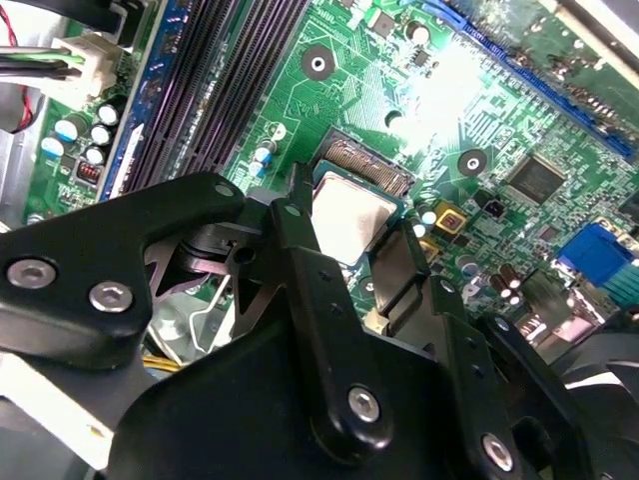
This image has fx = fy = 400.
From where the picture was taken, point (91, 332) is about 6.0 centimetres away.
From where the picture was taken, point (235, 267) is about 11.2 centimetres away.
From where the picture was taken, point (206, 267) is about 10.8 centimetres away.
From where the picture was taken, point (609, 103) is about 10.4 centimetres away.
